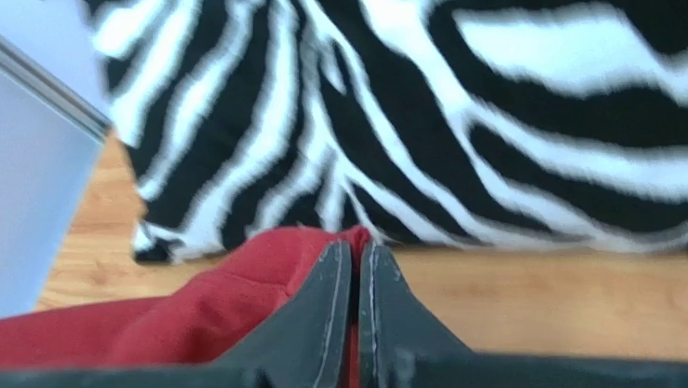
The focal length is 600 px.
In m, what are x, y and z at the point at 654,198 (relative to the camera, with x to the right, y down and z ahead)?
(0.243, 0.003, 0.463)

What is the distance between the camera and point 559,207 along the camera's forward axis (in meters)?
0.48

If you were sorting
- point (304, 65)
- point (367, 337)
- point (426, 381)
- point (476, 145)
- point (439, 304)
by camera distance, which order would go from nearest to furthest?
point (426, 381) → point (367, 337) → point (476, 145) → point (304, 65) → point (439, 304)

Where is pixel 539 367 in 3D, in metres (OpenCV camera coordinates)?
(0.011, 0.010, 0.034)

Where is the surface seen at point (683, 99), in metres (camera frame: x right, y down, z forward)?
(0.245, -0.068, 0.424)

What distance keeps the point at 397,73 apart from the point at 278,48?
0.377 feet

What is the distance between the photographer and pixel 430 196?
51.8 centimetres

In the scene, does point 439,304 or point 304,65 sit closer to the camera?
point 304,65

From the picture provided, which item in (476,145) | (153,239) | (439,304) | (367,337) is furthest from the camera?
(153,239)

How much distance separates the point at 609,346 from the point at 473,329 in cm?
12.2

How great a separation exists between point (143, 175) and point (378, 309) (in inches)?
23.86

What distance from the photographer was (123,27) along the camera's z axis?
606mm

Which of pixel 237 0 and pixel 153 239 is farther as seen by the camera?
pixel 153 239

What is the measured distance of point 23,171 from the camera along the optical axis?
2.920 ft

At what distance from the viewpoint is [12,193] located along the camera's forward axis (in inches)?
34.48

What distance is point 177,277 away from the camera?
77.0cm

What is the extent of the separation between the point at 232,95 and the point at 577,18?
1.001ft

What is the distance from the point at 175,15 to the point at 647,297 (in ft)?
1.66

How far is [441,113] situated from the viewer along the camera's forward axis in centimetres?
47.6

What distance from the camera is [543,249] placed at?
1.746ft

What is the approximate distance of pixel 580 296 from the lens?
552 millimetres

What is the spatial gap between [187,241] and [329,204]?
20.4 centimetres

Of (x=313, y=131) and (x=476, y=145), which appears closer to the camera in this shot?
(x=476, y=145)
